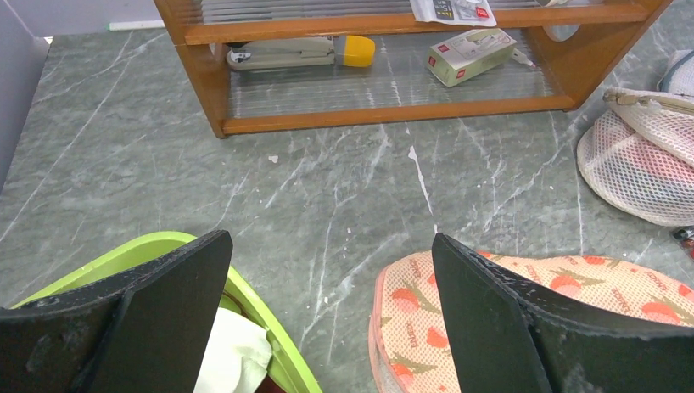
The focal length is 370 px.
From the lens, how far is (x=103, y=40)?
1.826 ft

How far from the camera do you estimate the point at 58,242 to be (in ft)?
1.327

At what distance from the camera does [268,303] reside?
381 mm

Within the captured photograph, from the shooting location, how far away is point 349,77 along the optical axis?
0.534m

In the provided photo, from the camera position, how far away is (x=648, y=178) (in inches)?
15.86

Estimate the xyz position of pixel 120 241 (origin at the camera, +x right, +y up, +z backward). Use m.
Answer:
(-0.255, -0.051, -0.407)

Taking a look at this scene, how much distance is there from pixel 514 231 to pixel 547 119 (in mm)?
191

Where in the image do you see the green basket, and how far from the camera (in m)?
(157,244), 0.329 m

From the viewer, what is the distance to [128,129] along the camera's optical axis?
1.576 ft

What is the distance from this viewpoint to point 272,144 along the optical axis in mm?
476

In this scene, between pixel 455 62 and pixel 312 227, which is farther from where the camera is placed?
pixel 455 62

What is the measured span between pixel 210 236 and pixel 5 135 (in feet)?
1.766

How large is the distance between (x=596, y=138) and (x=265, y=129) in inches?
16.38

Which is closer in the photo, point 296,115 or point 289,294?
point 289,294

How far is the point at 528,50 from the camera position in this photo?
55.4 centimetres

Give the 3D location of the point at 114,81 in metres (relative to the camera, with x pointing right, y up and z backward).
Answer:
(-0.332, 0.165, -0.519)

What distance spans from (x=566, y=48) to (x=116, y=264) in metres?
0.598

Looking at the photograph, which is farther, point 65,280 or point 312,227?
point 312,227
